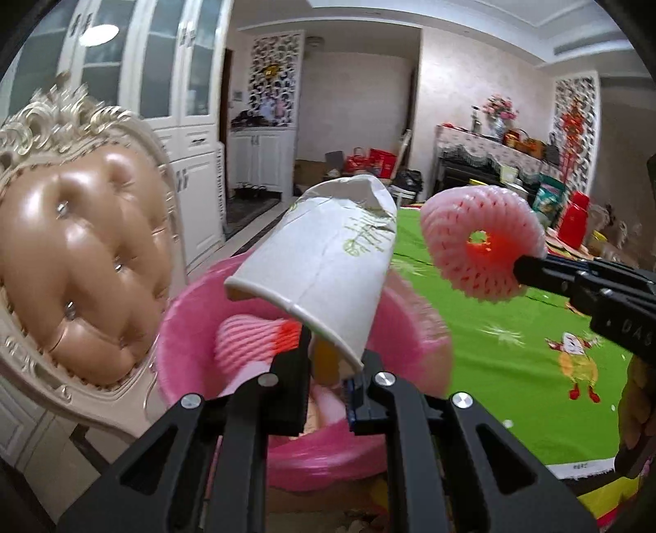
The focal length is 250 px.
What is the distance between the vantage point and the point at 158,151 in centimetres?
42.8

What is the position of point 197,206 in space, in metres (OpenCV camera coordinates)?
(-0.905, -0.438, 1.551)

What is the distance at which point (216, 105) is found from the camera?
1.418 metres

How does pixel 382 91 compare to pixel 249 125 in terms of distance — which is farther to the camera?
pixel 382 91

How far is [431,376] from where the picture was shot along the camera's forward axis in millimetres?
169

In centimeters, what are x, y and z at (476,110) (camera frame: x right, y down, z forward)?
(166.1, -176.8, 203.7)

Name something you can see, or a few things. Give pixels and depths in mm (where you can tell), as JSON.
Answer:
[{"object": "tufted chair", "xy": [70, 263]}, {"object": "pink bin", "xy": [197, 312], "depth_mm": 233}]

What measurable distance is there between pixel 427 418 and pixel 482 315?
0.298m

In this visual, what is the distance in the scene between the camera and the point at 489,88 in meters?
1.860

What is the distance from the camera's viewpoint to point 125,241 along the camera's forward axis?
308mm

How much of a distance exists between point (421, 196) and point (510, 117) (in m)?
1.450

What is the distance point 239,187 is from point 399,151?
83.98 inches

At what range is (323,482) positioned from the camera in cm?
11.4

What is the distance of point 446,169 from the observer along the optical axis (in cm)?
208.5

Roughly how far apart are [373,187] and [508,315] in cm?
32.0

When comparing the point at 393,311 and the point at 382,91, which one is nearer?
the point at 393,311

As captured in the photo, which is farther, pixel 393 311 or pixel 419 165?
pixel 419 165

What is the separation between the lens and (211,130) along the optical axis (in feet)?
4.825
